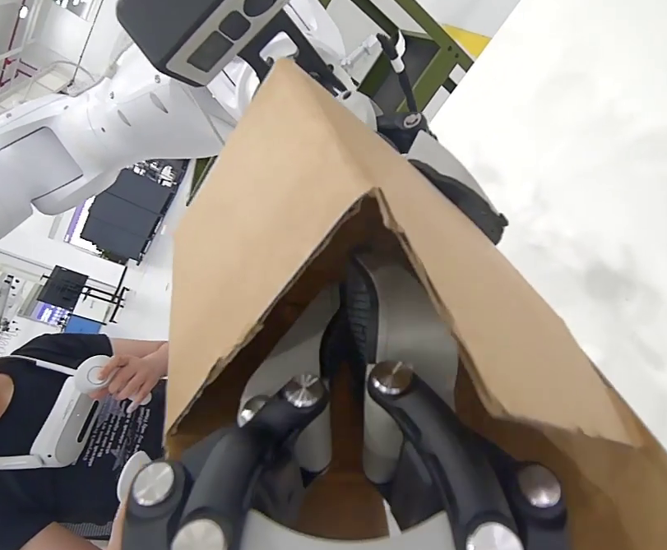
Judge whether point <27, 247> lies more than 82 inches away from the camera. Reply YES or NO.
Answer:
YES.
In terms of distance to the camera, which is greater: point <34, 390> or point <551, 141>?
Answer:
Point <34, 390>.
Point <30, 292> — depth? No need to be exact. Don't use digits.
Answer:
One hundred fifty inches.
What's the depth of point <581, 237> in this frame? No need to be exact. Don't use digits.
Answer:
Twelve inches.
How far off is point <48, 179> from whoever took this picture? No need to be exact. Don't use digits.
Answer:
Sixteen inches.
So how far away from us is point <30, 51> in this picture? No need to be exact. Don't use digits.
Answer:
One hundred eighty-eight inches.
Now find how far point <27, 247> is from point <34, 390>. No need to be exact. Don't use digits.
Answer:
One hundred sixty-nine inches.
